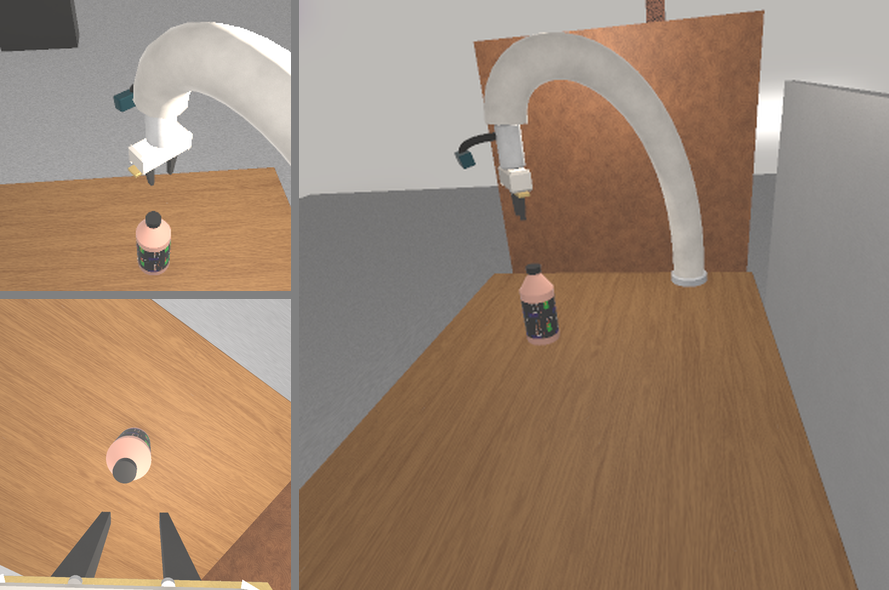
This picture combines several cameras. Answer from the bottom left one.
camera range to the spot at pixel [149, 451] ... 26.1 cm
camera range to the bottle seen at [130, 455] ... 23.4 cm
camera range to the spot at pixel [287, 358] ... 91.8 cm
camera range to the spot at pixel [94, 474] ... 39.3 cm
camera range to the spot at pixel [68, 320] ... 32.3 cm
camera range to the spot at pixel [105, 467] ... 38.9 cm
